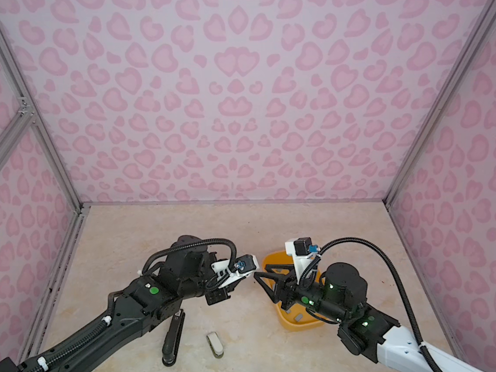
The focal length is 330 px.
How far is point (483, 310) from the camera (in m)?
0.859
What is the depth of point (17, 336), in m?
0.927
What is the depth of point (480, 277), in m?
0.869
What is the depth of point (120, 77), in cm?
91.7
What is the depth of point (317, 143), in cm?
108.3
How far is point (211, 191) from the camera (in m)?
1.236
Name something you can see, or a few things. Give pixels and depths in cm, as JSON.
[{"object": "black long stapler", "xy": [173, 335], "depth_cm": 86.8}, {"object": "aluminium frame left diagonal", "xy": [25, 116], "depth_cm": 91.5}]
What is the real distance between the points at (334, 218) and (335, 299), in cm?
65.6
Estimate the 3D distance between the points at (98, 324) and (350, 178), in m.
1.027
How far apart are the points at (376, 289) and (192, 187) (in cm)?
70.5
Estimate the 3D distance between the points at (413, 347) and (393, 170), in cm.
81.9
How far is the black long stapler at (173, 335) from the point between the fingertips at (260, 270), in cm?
30.8
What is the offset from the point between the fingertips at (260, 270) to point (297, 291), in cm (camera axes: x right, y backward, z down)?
6.5, 8.1, 3.2
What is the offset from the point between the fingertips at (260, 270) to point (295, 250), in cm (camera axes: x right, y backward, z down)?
6.0, 8.9, -5.3
